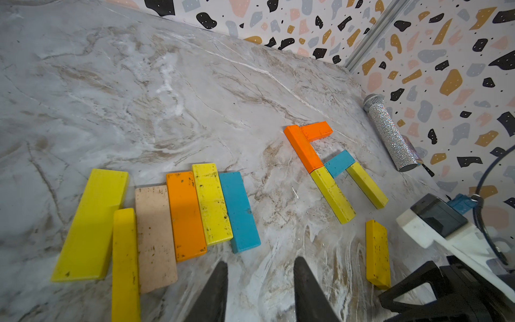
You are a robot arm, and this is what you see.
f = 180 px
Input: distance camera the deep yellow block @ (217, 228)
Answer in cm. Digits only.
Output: 19.2
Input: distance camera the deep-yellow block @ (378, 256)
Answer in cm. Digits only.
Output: 26.5
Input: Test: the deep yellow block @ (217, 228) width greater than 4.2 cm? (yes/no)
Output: no
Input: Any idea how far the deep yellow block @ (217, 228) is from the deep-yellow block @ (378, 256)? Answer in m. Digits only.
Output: 0.241
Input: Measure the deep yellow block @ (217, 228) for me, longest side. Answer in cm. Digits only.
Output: 8.8
